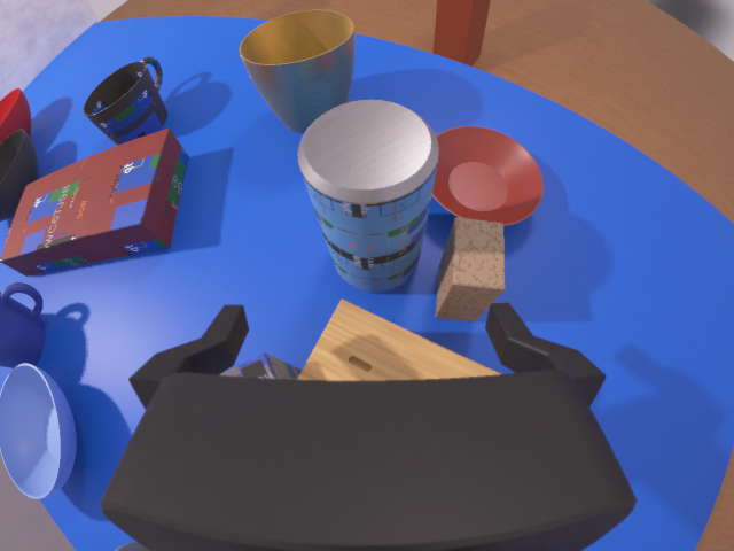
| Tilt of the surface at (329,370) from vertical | 90 deg |
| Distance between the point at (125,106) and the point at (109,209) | 132 millimetres |
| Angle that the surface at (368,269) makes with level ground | 90 deg |
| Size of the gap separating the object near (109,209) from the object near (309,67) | 92 millimetres |
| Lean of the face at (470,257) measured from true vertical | 90 deg |
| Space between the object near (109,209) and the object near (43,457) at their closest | 114 millimetres |
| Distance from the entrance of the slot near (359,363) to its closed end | 4 millimetres |
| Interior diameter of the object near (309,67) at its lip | 97 millimetres |
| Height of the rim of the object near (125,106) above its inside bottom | 72 millimetres |
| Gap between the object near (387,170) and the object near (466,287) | 15 millimetres |
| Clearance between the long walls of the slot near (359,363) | 4 millimetres |
